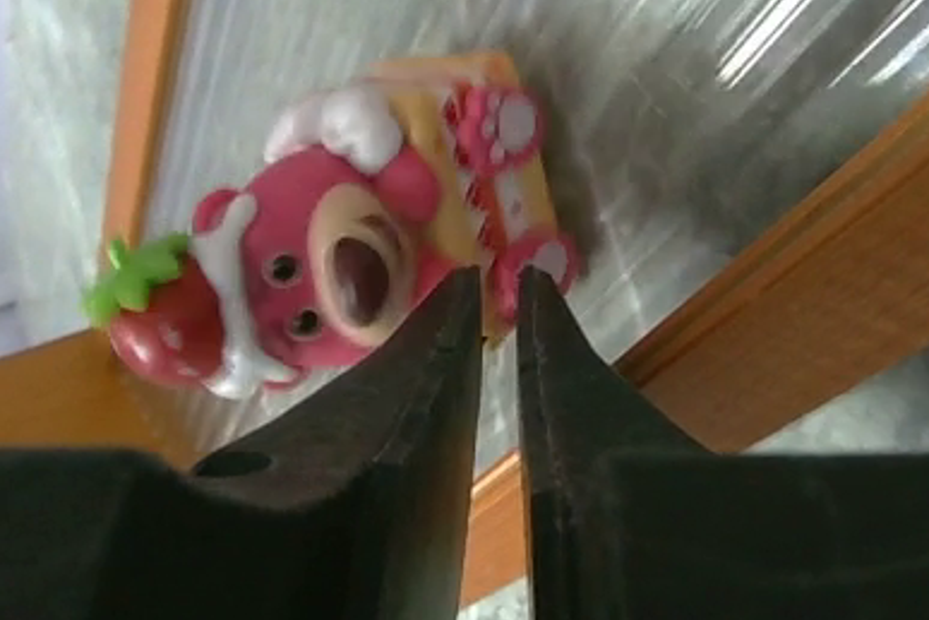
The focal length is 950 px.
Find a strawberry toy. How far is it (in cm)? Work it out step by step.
Position in the image: (154, 301)
Endpoints: (147, 243), (160, 384)
Size in pixels = √((160 − 147)² + (384 − 243)²) = 142 px
Actual size ≈ 2.1 cm
Distance = focal length × actual size ÷ size in pixels = 950 × 2.1 ÷ 142 = 14.0 cm
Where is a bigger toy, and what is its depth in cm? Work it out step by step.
Position in the image: (404, 176)
Endpoints: (101, 279), (543, 178)
Size in pixels = √((543 − 101)² + (279 − 178)²) = 453 px
Actual size ≈ 7.2 cm
Distance = focal length × actual size ÷ size in pixels = 950 × 7.2 ÷ 453 = 15.1 cm
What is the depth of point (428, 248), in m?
0.148
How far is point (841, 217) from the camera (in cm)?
9.8
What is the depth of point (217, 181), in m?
0.314
